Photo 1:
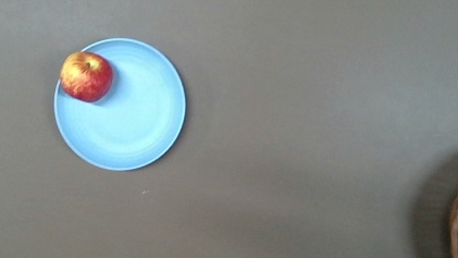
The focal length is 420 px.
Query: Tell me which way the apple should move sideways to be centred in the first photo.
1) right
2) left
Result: 1) right
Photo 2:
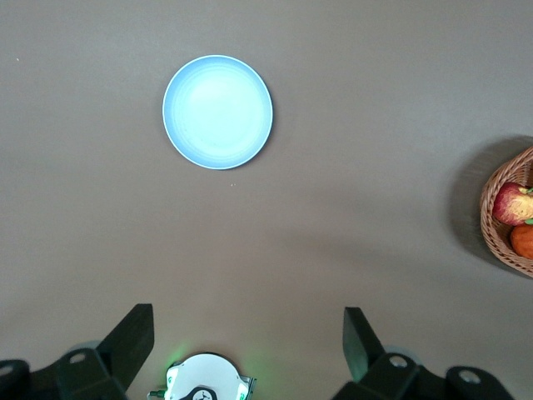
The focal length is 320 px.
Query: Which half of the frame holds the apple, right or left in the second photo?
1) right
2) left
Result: 1) right
